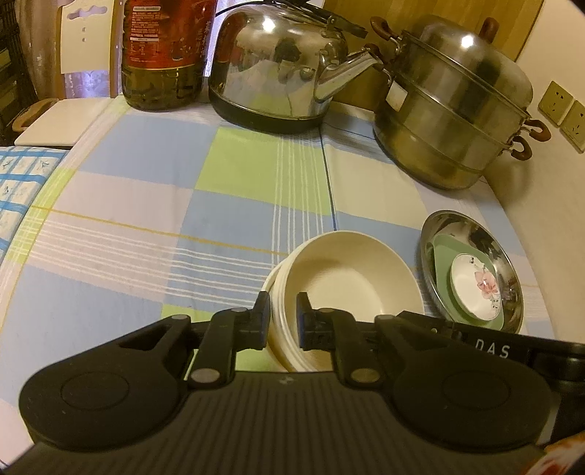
Q: What is the depth value of the checked cloth at column 146, row 219?
A: ~10.7 in
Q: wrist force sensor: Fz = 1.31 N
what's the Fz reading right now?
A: 1.31 N
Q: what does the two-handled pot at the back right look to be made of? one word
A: metal
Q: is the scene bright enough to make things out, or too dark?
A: bright enough
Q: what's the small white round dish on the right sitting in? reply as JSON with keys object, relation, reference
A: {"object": "small white round dish", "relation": "in", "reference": "shiny metal bowl"}
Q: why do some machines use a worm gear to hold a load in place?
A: Many worm gears are self-locking, so the load can't easily drive the gear backwards.
Q: Between point column 384, row 240 and point column 421, row 179, which is further from where the shot was taken?
A: point column 421, row 179
